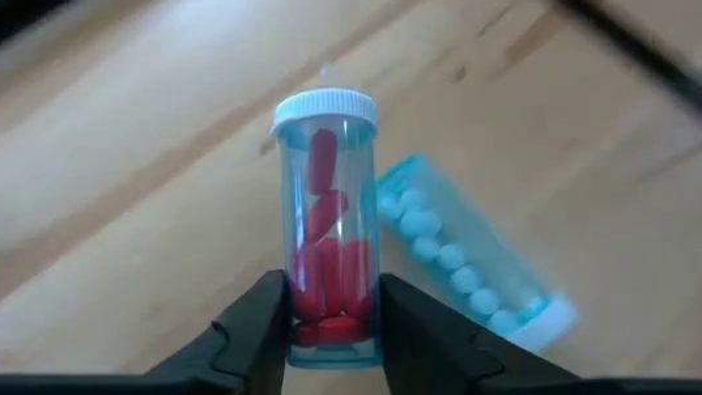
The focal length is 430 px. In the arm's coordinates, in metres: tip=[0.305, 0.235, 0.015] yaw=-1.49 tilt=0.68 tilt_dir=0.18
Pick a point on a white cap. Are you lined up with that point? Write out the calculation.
White cap: pixel (326, 107)
Spot straight below the gripper: (338, 293)
Error right in the picture ≈ -0.002 m
Error up in the picture ≈ 0.039 m
Picture right, in the arm's axes = (cos(yaw), sin(yaw)) = (cos(-1.49), sin(-1.49)) = (0.081, -0.997)
Picture up, in the arm's axes = (-sin(yaw), cos(yaw)) = (0.997, 0.081)
Move = error right * picture right + error up * picture up = -0.002 * (0.081, -0.997) + 0.039 * (0.997, 0.081) = (0.039, 0.005) m
Target = tip + move = (0.305, 0.235) + (0.039, 0.005) = (0.344, 0.240) m
Distance to move = sqrt(0.039^2 + 0.005^2) = 0.039 m
Lined up (within 0.02 m)? 0.039 >= 0.02, so no
